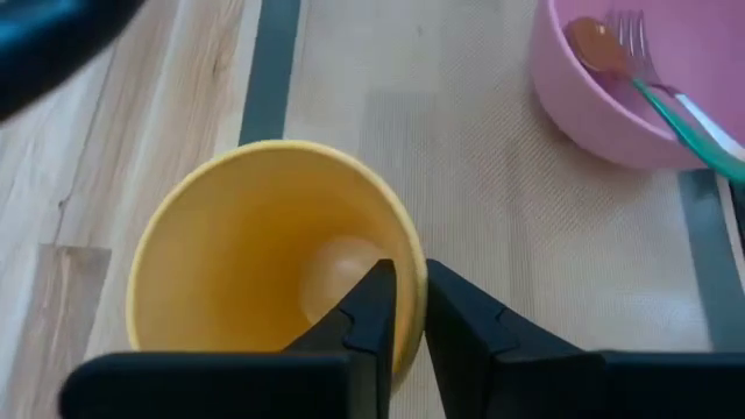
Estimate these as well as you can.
<question>Please identify whether the utensil at (596, 45) or the silver fork at (624, 21) is closer to the gripper's fingertips.</question>
<answer>utensil</answer>
<question>The utensil at (596, 45) stays put; to reach it, must the yellow cup at (283, 219) move farther from the camera or closer to it?</question>
<answer>farther</answer>
<question>Quick one: in the image, is the yellow cup at (283, 219) down or up from the silver fork at (624, 21)?</question>
<answer>down</answer>
<question>right or left: the yellow cup at (283, 219) position relative to gripper in the photo?</question>
<answer>left</answer>
